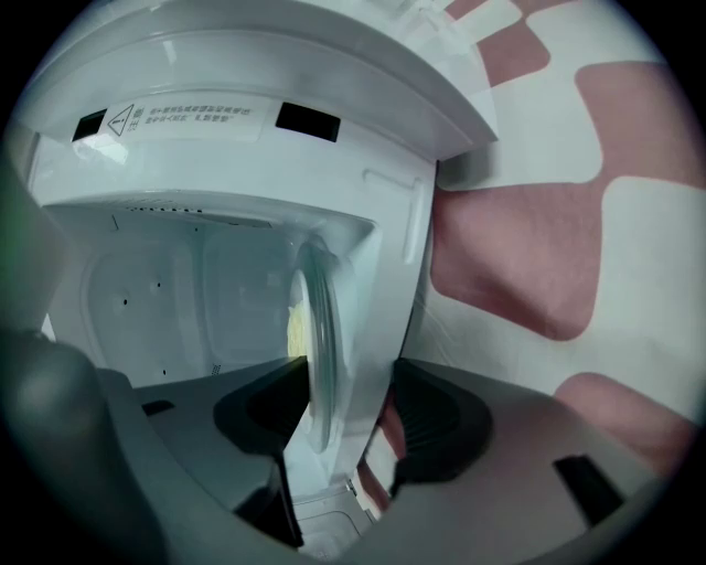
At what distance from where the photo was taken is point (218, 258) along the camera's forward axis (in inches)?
9.21

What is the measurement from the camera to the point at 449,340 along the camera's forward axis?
88 mm

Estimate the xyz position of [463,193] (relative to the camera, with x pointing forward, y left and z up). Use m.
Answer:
(0.078, -0.061, 0.048)

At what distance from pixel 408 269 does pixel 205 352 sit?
0.369 metres

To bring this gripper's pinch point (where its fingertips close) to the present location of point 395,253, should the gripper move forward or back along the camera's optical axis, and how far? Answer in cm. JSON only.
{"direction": "back", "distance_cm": 2.0}

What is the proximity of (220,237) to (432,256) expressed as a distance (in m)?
0.304

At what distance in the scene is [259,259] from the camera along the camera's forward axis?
0.265 meters

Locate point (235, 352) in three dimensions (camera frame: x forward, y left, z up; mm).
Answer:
(280, 241, -150)

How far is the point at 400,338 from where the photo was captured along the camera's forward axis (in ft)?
0.307

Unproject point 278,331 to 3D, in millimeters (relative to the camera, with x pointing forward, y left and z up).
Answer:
(313, 154, -108)

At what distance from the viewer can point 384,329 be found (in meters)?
0.088

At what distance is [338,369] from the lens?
3.88 inches

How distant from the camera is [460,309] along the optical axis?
0.084 m

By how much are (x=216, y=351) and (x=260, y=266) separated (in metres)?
0.197

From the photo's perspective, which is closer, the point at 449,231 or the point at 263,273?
the point at 449,231

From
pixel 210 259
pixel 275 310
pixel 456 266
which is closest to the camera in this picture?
pixel 456 266

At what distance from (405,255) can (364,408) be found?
104mm

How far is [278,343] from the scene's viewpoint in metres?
0.319

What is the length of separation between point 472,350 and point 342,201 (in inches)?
3.89

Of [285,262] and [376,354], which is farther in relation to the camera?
[285,262]

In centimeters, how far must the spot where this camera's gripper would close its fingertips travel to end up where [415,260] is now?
7.7

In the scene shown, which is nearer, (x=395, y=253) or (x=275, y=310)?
(x=395, y=253)

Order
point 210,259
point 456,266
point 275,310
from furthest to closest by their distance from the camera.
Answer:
point 275,310
point 210,259
point 456,266

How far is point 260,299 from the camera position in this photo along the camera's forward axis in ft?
0.929

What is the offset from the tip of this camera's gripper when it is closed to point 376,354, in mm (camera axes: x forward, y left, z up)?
(-17, -20, 10)

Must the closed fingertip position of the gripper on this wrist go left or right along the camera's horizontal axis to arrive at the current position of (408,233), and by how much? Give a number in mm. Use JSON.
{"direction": "right", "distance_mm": 34}

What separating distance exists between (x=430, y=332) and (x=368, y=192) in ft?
0.297
